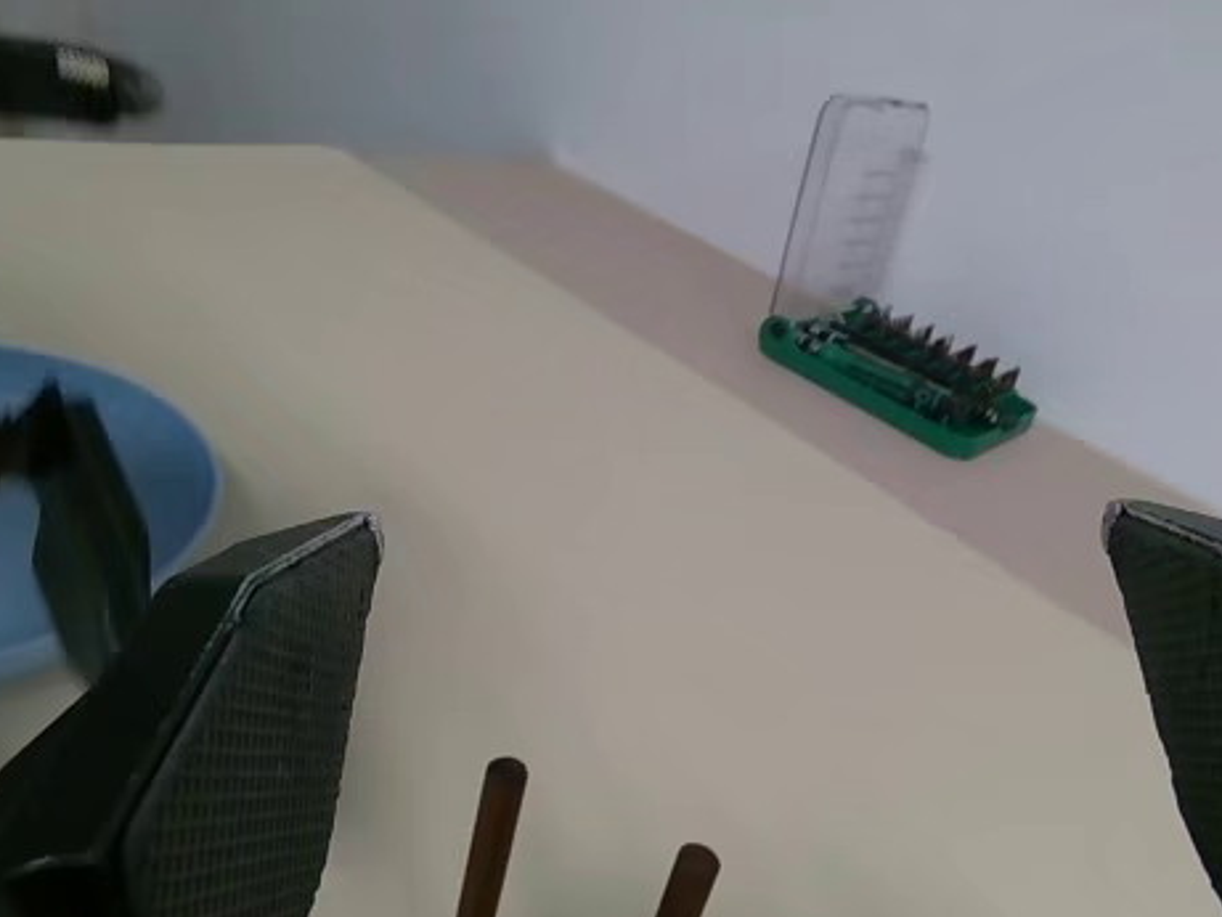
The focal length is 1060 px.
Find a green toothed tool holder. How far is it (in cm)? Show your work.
Location: (944, 396)
Edge pixels: (802, 318), (1023, 434)
Size in pixels = sqrt((1023 - 802)^2 + (434 - 318)^2) = 250 px
Physical size: about 15.4 cm
Depth = focal length * physical size / size in pixels = 1060 * 15.4 / 250 = 65.3 cm
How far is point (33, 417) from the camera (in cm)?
21.2
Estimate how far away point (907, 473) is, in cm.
56.1
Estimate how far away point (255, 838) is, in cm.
7.2
